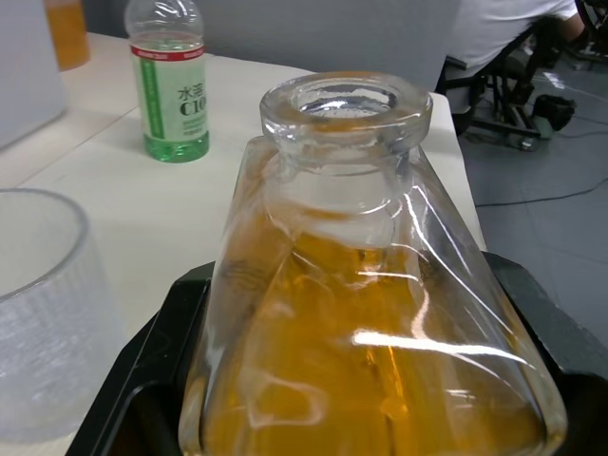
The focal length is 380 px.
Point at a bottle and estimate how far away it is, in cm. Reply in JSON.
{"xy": [163, 28], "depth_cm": 29.6}
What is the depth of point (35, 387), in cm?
14.8
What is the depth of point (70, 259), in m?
0.132
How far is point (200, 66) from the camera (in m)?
0.329
